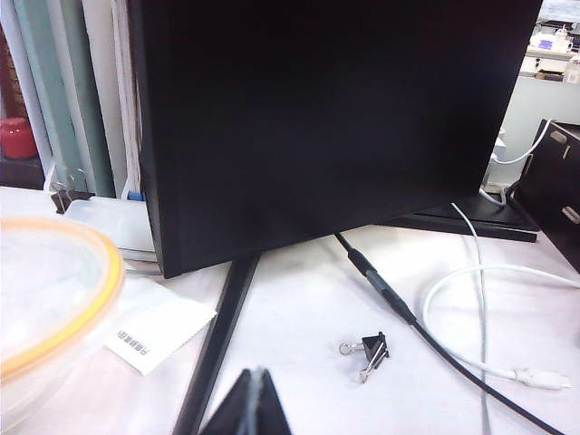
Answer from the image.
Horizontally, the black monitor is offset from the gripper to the right.
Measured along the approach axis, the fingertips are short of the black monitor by 23.6cm.
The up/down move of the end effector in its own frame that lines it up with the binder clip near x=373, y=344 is 14.7cm down.
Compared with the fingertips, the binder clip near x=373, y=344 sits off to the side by 6.3cm to the right.
